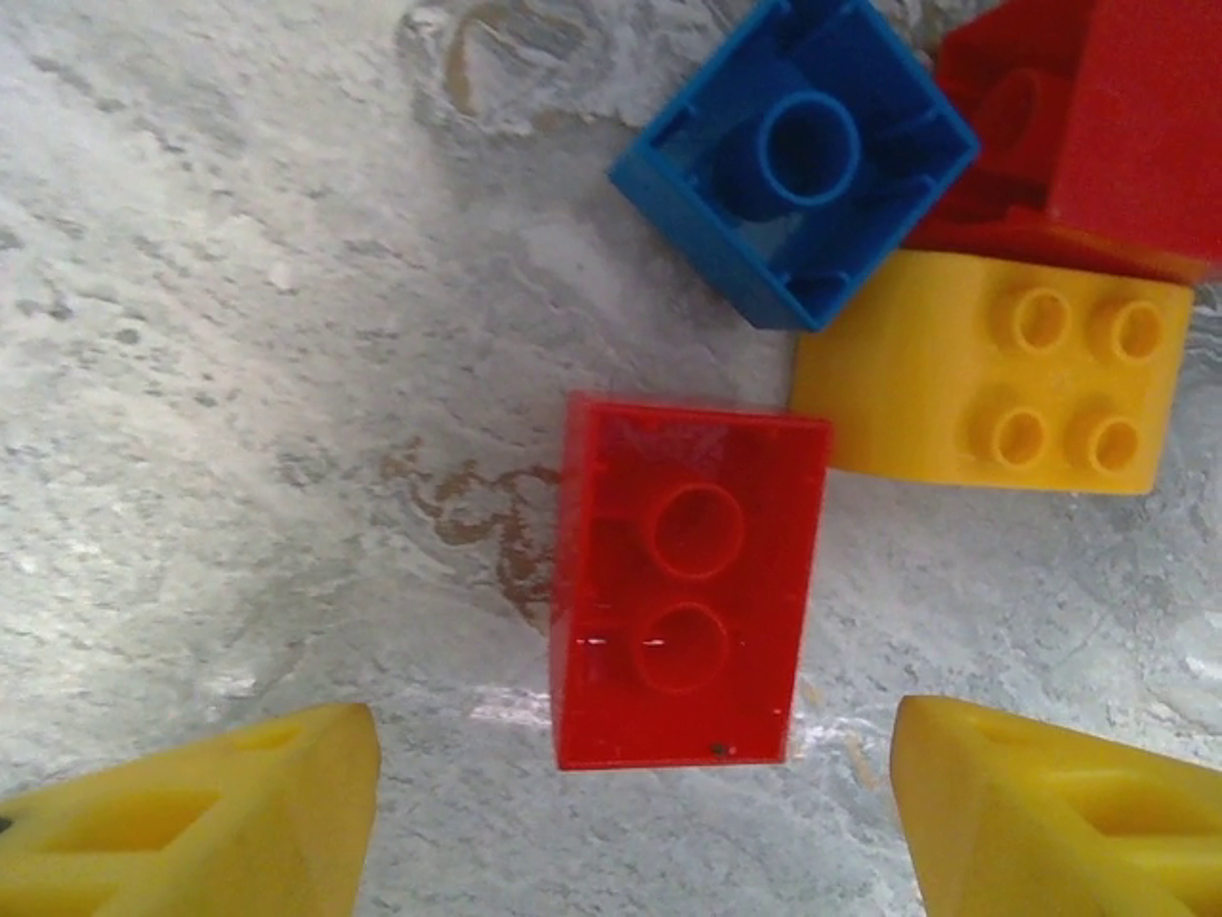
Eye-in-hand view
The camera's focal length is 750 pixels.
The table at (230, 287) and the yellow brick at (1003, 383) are 106 mm apart.
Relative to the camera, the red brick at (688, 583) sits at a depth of 101 mm.
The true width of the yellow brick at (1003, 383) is 31 mm.
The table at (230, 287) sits 99 mm from the camera.
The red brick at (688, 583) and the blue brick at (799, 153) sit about 58 mm from each other.
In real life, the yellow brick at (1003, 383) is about 56 mm long.
